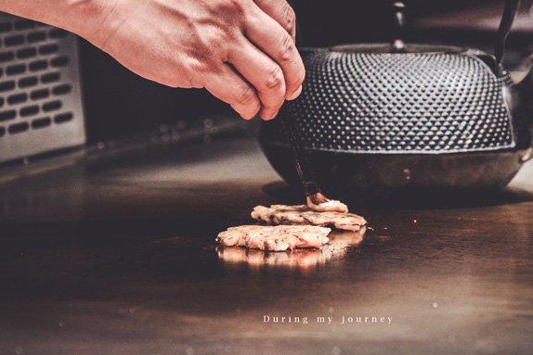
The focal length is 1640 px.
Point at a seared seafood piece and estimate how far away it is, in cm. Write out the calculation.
Position in the image: (307, 217)
Edges: (253, 211), (365, 222)
Size in the image = √((365 - 253)² + (222 - 211)²) = 113 px
Real size ≈ 7.8 cm
Distance from the camera = focal length × real size / size in the image = 1640 × 7.8 / 113 = 113.2 cm
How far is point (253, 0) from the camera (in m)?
1.090
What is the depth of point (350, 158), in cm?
117.3
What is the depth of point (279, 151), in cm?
121.4
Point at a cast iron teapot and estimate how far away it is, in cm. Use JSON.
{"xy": [415, 94], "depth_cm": 118.0}
